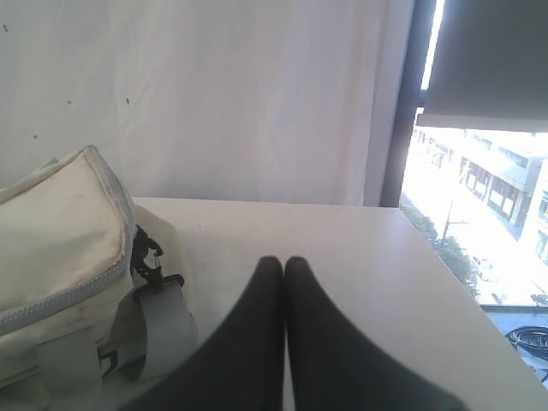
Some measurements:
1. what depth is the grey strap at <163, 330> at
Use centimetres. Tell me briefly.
It's about 36.6 cm away.
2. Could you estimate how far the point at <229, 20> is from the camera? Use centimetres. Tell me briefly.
That's 70.5 cm.
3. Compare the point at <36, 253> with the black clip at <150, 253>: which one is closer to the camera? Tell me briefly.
Pretty sure it's the point at <36, 253>.
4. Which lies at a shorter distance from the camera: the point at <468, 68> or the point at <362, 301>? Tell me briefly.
The point at <362, 301> is nearer.
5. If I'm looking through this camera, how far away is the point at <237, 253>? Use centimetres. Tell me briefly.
Maybe 58.7 cm.
